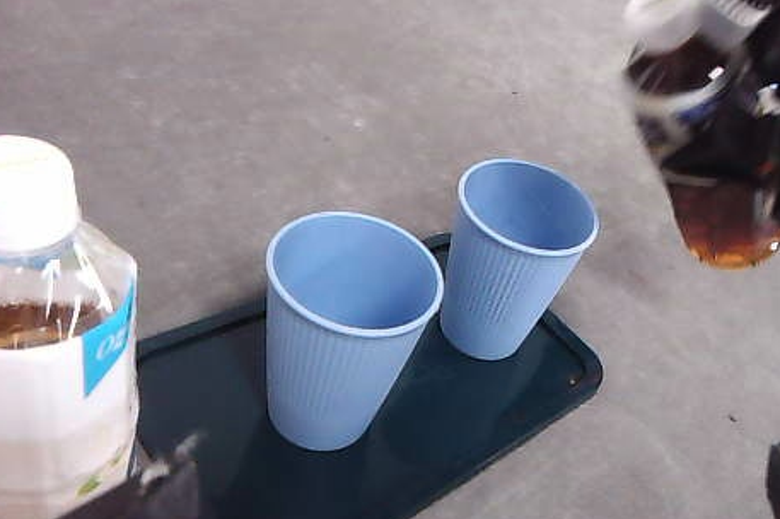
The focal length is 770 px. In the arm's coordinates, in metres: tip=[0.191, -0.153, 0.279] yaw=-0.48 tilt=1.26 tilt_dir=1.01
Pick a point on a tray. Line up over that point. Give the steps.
Tray: pixel (287, 509)
Spot straight below the gripper: below the picture
Error right in the picture ≈ -0.042 m
Error up in the picture ≈ 0.152 m
Picture right, in the arm's axes = (cos(yaw), sin(yaw)) = (cos(-0.48), sin(-0.48)) = (0.887, -0.462)
Picture up, in the arm's axes = (-sin(yaw), cos(yaw)) = (0.462, 0.887)
Move = error right · picture right + error up · picture up = -0.042 · (0.887, -0.462) + 0.152 · (0.462, 0.887) = (0.033, 0.154) m
Goal = tip + move = (0.191, -0.153) + (0.033, 0.154) = (0.224, 0.001) m
Length of the move = √(0.033² + 0.154²) = 0.157 m
Already lined up (within 0.02 m)? 0.157 ≥ 0.02, so no
